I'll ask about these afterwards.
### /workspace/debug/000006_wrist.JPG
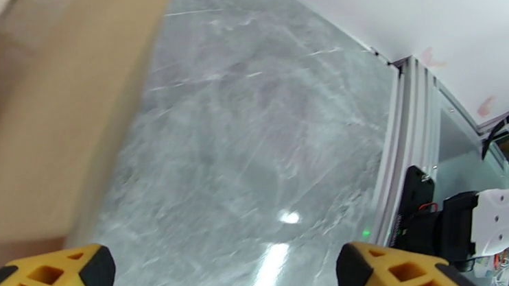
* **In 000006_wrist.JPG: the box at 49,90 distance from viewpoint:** 3.6 inches
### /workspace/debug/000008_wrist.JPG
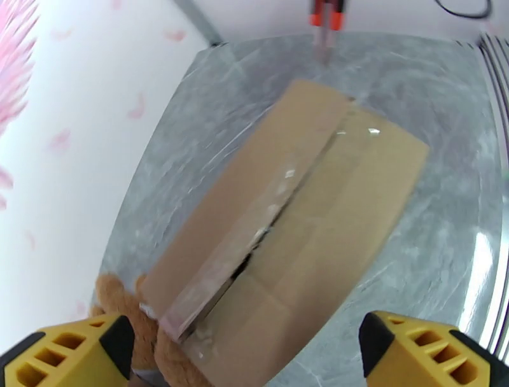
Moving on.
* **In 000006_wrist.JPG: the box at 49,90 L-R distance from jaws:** 2.7 inches left
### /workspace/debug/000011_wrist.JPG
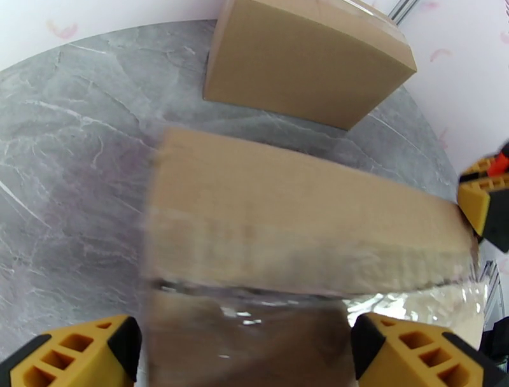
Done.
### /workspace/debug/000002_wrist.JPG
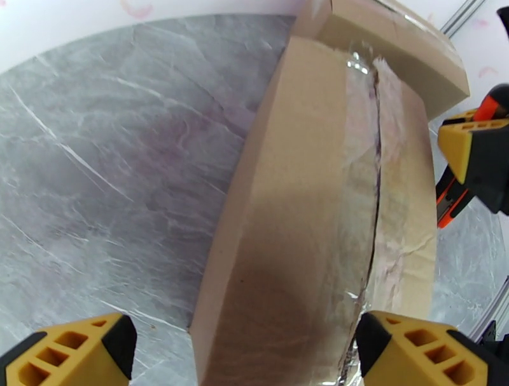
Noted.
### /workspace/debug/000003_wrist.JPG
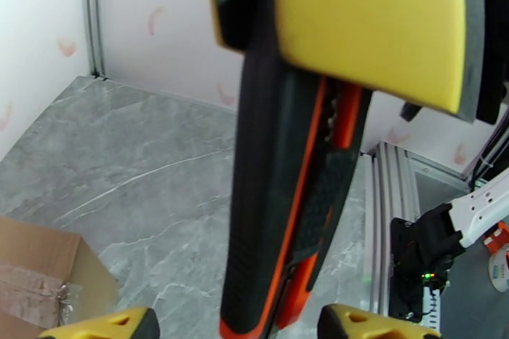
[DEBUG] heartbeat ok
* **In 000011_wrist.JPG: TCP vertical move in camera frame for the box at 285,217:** Up
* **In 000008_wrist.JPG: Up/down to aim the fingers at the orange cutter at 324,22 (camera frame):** Up
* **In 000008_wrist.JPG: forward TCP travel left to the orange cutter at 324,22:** 7.4 inches
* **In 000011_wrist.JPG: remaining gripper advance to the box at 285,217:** 1.3 inches
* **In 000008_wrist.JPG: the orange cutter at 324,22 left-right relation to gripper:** Right
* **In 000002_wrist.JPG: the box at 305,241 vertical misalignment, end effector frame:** 0.4 inches up
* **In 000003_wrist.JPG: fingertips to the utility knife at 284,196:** 0.3 inches right, 1.9 inches up and 0.1 inches back
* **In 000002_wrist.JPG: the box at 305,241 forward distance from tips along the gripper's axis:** 1.6 inches
